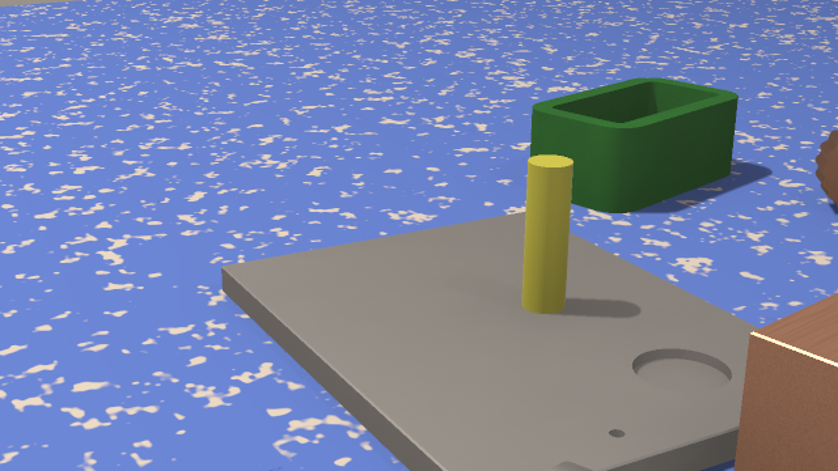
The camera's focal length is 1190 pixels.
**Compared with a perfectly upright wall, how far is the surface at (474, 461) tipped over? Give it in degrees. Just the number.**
90

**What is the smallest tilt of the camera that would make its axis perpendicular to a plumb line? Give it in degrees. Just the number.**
20

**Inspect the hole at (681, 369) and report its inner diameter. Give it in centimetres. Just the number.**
2.8

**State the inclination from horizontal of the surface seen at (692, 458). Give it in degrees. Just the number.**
90

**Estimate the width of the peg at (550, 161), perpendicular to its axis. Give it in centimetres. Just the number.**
1.4

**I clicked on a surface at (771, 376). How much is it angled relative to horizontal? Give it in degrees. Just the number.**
90

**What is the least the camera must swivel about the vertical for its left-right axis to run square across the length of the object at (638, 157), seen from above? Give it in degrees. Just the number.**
45

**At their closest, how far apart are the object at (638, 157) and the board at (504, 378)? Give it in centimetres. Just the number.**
4.2

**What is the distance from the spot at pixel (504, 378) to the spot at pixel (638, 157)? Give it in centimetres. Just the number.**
18.7

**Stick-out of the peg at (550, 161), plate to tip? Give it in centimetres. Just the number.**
4.8

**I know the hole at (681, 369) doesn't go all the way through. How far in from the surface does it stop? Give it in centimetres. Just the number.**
0.3

